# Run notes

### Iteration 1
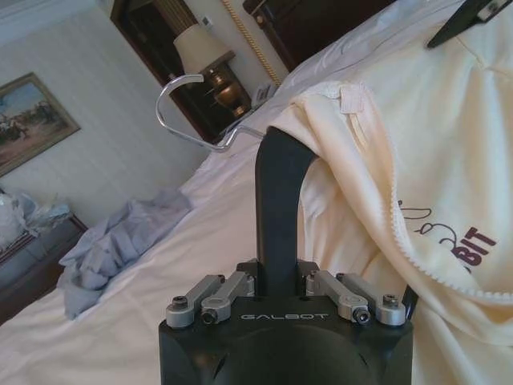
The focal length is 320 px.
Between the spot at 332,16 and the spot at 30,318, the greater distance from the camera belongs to the spot at 332,16.
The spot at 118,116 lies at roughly 308.5 centimeters from the camera.
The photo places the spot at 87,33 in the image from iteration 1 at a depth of 300.1 centimeters.

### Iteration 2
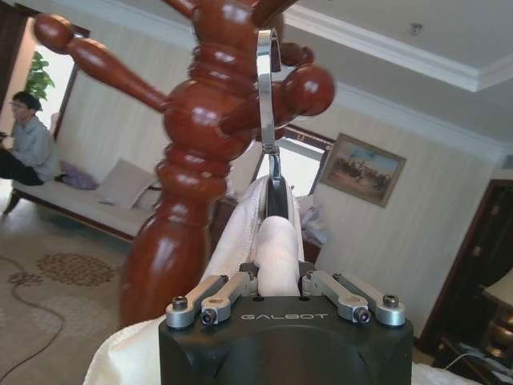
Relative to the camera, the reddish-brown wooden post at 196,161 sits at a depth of 28.2 centimeters.
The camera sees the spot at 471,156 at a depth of 337.6 centimeters.
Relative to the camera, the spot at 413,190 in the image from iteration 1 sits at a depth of 25.3 centimeters.
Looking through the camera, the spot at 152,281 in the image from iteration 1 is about 56.9 centimeters away.
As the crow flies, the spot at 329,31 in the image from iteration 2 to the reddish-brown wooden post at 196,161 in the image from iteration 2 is 253.6 centimeters.
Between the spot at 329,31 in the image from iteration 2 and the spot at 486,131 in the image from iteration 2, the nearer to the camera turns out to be the spot at 329,31 in the image from iteration 2.
